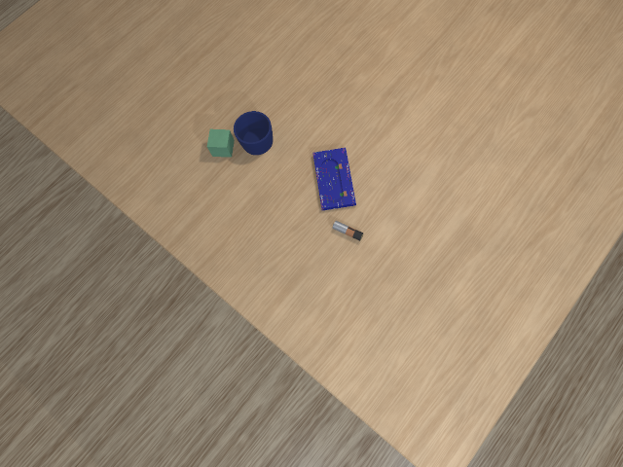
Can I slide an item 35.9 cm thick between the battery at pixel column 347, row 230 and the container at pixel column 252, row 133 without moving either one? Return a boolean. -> False
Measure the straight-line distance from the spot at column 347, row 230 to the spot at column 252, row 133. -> 25.0 cm.
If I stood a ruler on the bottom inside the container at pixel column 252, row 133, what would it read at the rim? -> 4.3 cm.
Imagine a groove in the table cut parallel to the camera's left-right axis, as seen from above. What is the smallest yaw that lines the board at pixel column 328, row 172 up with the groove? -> 82 degrees.
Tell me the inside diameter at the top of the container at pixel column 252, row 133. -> 5.7 cm.
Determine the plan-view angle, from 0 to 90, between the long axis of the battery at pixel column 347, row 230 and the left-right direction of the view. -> 28 degrees.
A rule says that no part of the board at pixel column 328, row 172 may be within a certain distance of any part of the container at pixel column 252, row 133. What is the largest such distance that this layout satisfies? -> 7.4 cm.
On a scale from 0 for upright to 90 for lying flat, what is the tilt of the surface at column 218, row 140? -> 90 degrees.
